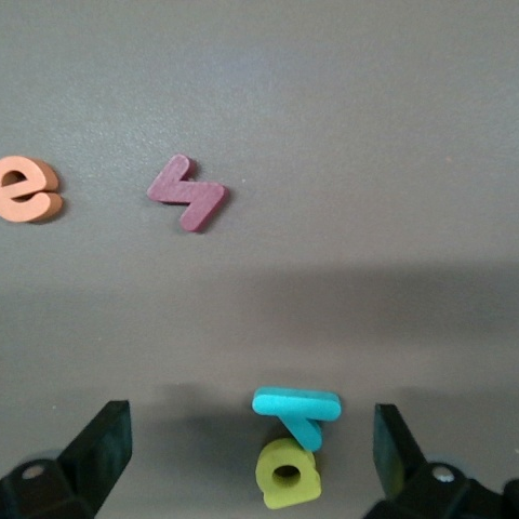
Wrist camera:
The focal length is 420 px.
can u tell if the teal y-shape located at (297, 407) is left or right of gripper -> Should be right.
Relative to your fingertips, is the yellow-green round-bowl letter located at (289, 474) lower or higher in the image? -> The yellow-green round-bowl letter located at (289, 474) is lower in the image.
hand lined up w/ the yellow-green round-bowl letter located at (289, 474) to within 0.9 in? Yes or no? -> no
